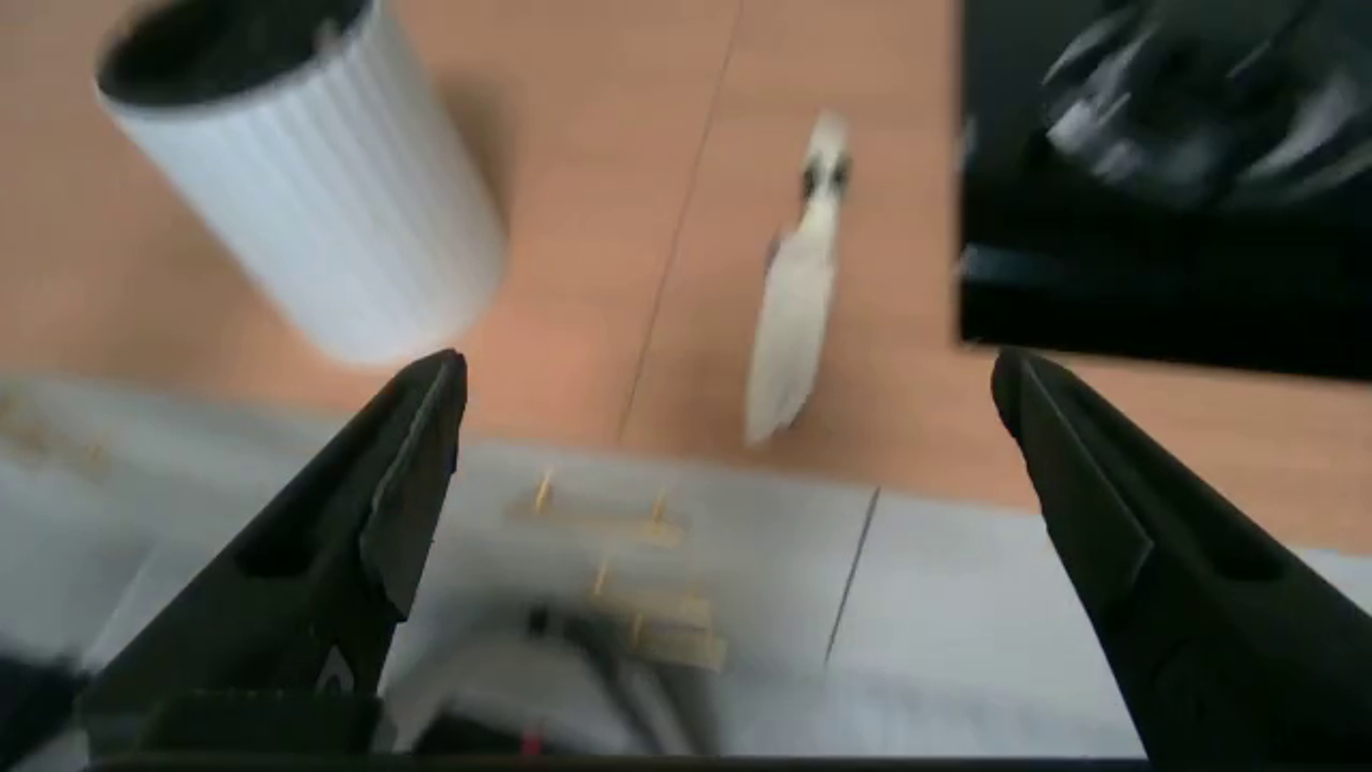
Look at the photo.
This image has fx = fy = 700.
the knife grip opening = 1.7 in
the knife observed depth = 17.2 in
lens-to-holder distance = 14.2 in
